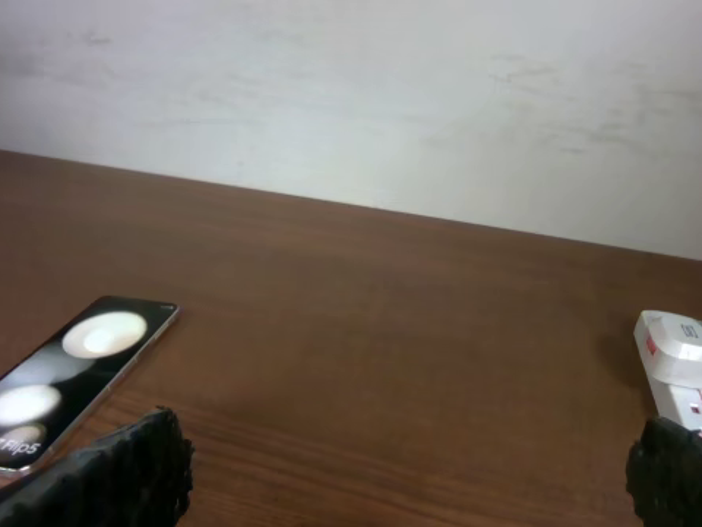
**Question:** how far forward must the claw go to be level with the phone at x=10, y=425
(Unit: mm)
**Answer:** approx. 145 millimetres

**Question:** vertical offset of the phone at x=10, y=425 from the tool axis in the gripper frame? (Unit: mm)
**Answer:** down by 137 millimetres

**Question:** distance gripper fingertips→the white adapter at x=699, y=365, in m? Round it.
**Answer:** approx. 0.31 metres

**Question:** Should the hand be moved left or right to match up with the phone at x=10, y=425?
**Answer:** left

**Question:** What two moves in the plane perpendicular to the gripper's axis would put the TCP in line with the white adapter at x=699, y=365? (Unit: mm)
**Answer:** right by 198 millimetres and down by 131 millimetres

